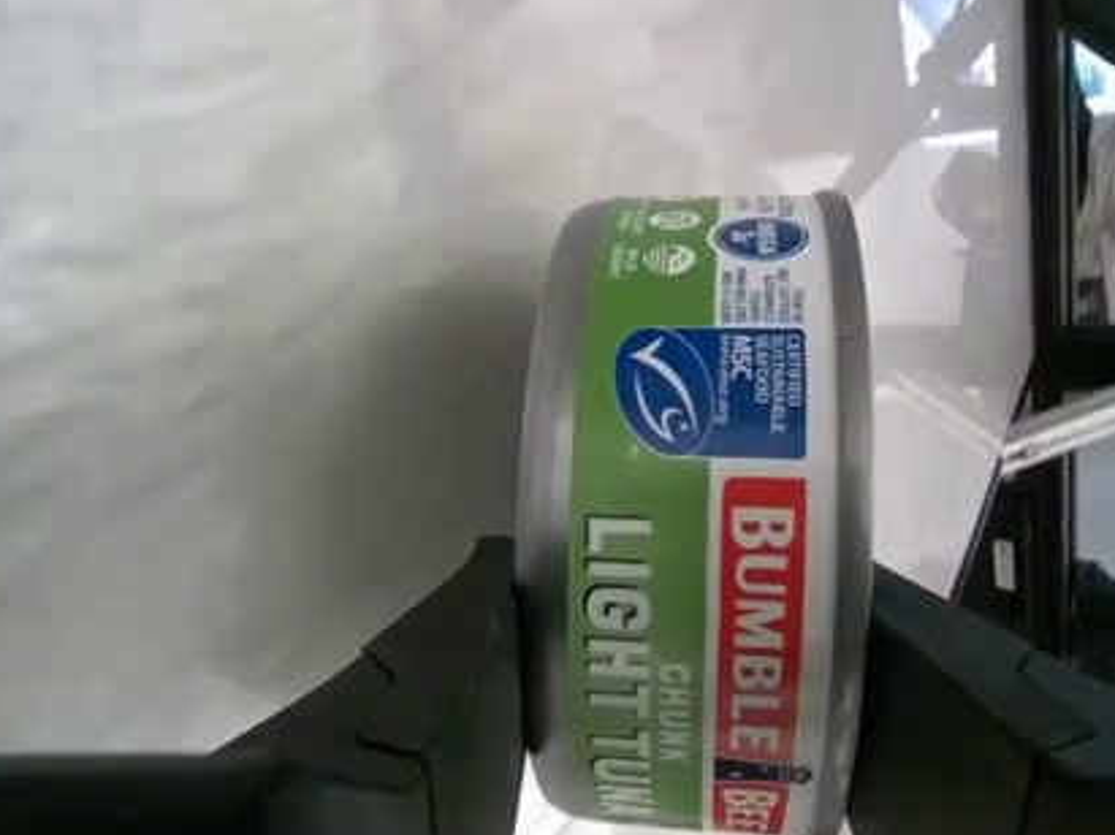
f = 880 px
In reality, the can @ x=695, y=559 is 0.032 m wide.
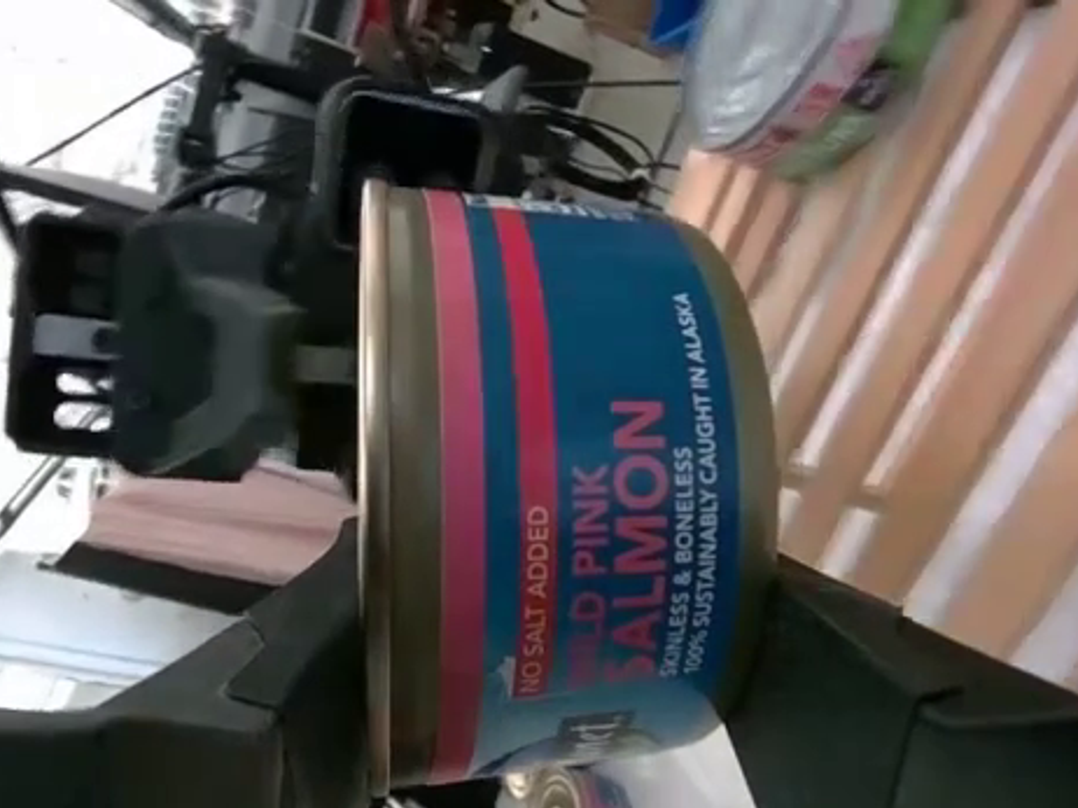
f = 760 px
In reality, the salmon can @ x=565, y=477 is 0.045 m wide.
